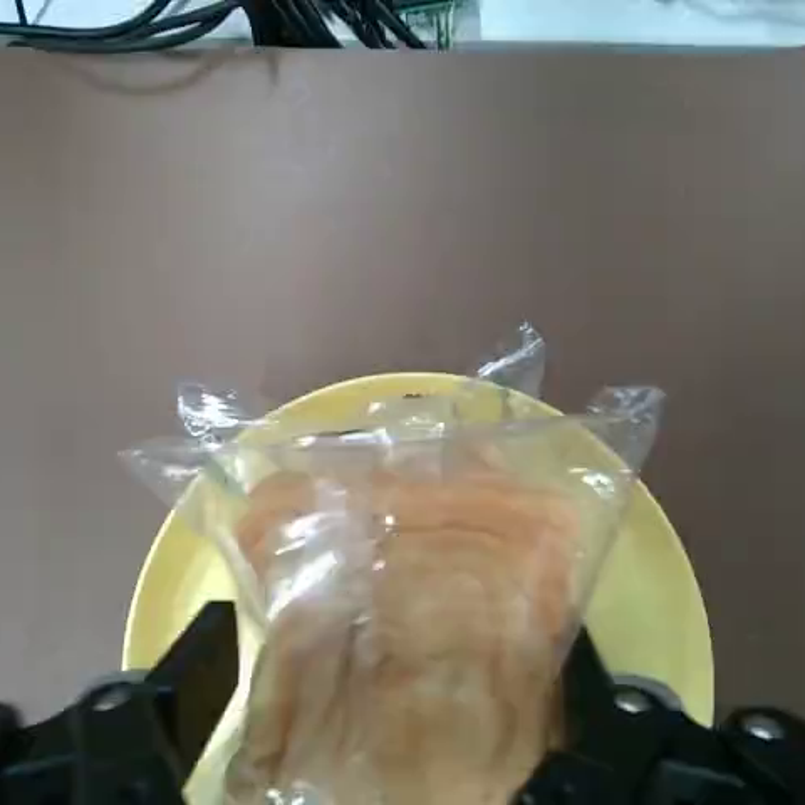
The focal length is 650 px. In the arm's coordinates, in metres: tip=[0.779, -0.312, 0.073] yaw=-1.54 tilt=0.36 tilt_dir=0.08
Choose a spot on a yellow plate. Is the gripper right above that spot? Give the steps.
Yellow plate: pixel (653, 571)
Spot straight below the gripper: (394, 622)
Offset right in the image ≈ 0.081 m
Offset up in the image ≈ 0.012 m
Image right, in the arm's axes = (cos(yaw), sin(yaw)) = (cos(-1.54), sin(-1.54)) = (0.031, -1.000)
Image up, in the arm's axes = (-sin(yaw), cos(yaw)) = (1.000, 0.031)
Move = offset right × image right + offset up × image up = 0.081 × (0.031, -1.000) + 0.012 × (1.000, 0.031) = (0.015, -0.081) m
Goal = tip + move = (0.779, -0.312) + (0.015, -0.081) = (0.794, -0.393) m
Distance to move = √(0.015² + (-0.081)²) = 0.082 m
Lined up (within 0.02 m)? 0.082 ≥ 0.02, so no
